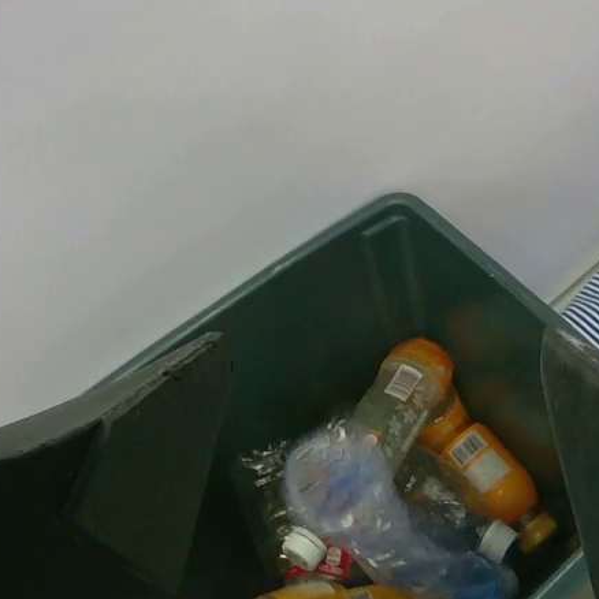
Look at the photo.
If the image were mistakenly rotated 180 degrees, which side of centre would the orange bottle at pixel (502, 482) land on, left or right?
left
In normalised coordinates running from -1 at the left edge to +1 at the right edge, is the orange bottle at pixel (502, 482)'s horizontal coordinate positive or negative?
positive
